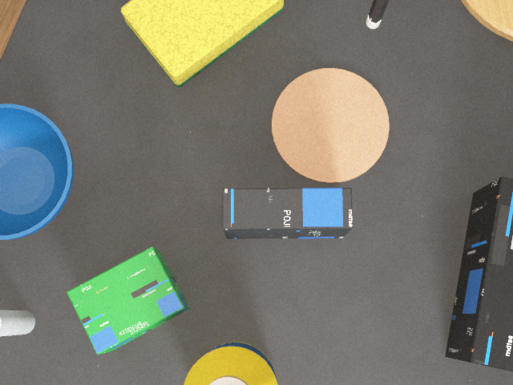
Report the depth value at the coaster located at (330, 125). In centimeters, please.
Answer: 59.4
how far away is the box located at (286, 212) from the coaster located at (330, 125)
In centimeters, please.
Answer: 10.8
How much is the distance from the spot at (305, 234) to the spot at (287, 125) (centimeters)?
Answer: 9.2
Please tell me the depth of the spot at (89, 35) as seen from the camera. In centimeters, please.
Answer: 61.1
